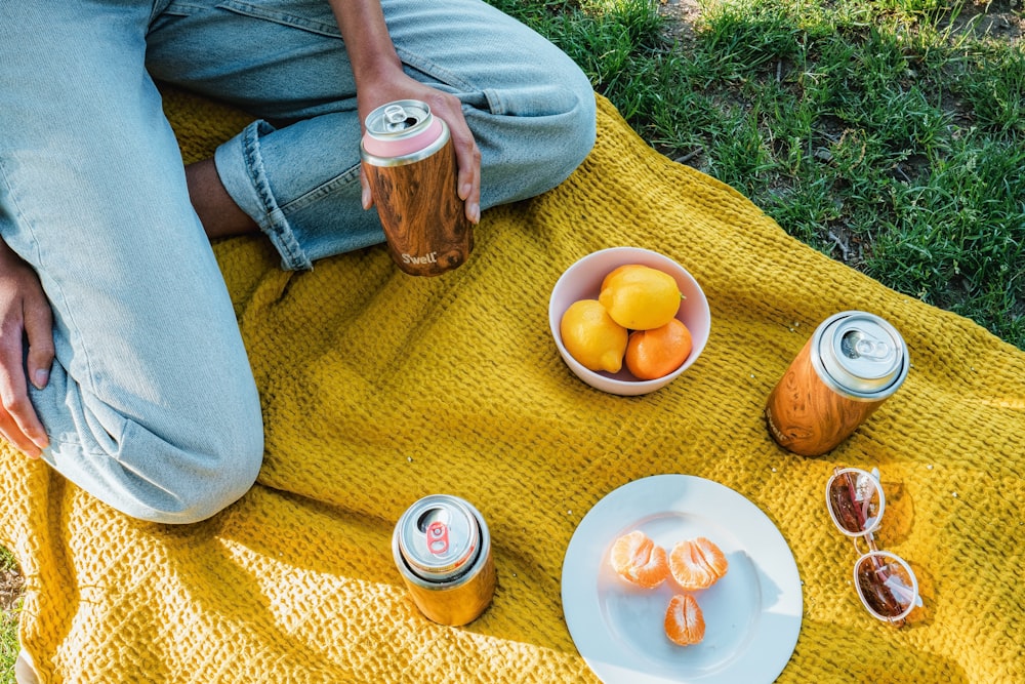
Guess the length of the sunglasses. 13.2 centimeters
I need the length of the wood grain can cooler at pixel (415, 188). 13.1 centimeters
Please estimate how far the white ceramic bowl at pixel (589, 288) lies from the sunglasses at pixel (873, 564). 32.3 centimeters
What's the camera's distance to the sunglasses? 83.4 centimeters
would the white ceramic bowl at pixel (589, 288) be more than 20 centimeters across nope
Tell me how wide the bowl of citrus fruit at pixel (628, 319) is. 13.3 centimeters
